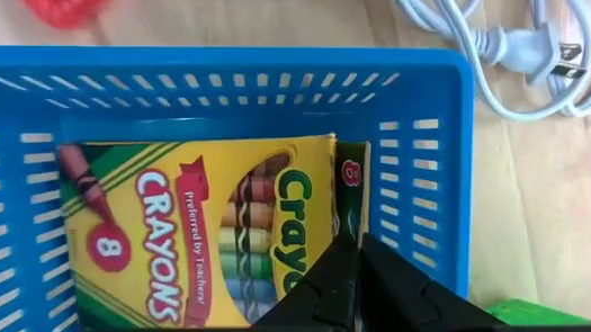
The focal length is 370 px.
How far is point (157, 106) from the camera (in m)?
0.131
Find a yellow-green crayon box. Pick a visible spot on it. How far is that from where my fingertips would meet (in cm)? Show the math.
Where the fingertips would meet: pixel (364, 254), depth: about 10.9 cm
Yellow-green crayon box: pixel (198, 216), depth: about 13.1 cm
Forward = object depth - fingertip depth = 13.1 - 10.9 = 2.2 cm
Right of the fingertips: about -5.7 cm
Down from the fingertips: about -1.0 cm
Straight-line distance = sqrt(forward^2 + right^2 + down^2) = sqrt(2.2^2 + (-5.7)^2 + (-1.0)^2) = 6.2 cm
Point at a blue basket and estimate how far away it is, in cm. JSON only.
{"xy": [55, 96], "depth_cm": 11.4}
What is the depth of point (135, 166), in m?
0.128
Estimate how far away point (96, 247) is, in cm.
13.3
